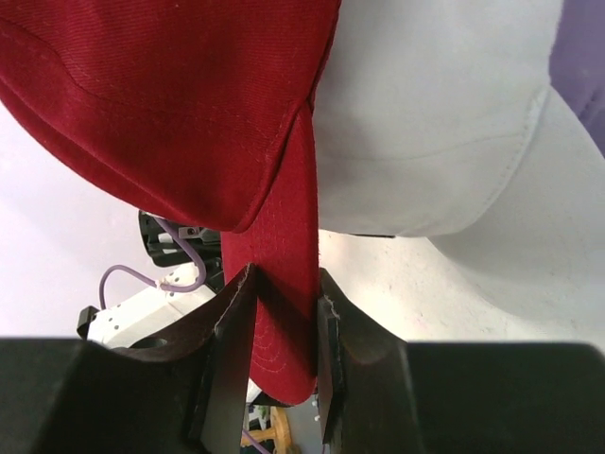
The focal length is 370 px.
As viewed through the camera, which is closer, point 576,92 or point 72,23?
point 72,23

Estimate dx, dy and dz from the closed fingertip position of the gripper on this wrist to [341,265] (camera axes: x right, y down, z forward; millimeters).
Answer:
(71, 37, 467)

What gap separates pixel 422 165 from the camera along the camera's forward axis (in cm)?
11.8

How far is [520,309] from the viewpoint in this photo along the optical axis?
0.289m

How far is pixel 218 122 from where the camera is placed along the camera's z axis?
95 millimetres

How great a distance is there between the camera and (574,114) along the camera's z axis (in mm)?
114

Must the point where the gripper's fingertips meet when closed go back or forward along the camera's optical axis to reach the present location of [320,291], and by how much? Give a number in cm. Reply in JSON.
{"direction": "back", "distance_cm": 3.6}

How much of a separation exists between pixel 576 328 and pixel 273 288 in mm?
230

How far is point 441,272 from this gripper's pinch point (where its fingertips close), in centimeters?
27.2

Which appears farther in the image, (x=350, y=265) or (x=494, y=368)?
(x=350, y=265)

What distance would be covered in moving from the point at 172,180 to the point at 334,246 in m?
0.549

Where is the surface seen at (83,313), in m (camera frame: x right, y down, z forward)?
(-0.299, 0.110, 0.500)

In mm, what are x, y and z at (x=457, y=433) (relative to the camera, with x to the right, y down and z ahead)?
(12, 16, 29)

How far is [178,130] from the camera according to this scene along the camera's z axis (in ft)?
0.307

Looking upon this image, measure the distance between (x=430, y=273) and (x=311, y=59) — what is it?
1.127 feet

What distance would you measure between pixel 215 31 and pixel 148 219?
1.103 ft

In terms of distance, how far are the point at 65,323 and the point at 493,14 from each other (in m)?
1.005

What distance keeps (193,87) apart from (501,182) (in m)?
0.110

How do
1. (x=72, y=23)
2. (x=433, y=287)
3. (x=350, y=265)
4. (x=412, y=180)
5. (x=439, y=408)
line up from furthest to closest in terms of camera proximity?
(x=350, y=265) > (x=433, y=287) > (x=412, y=180) > (x=72, y=23) > (x=439, y=408)

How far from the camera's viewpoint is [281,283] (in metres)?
0.129

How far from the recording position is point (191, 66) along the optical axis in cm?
8.5

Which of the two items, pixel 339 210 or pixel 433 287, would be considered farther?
pixel 433 287

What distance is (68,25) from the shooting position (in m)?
0.074

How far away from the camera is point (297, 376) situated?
13.4cm

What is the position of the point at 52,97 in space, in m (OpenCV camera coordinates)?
(-0.056, -0.030, 0.082)

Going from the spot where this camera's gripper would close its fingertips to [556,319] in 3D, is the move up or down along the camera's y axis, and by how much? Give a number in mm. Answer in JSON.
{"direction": "down", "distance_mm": 45}

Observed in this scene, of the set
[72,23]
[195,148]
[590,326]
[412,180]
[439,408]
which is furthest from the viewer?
[590,326]
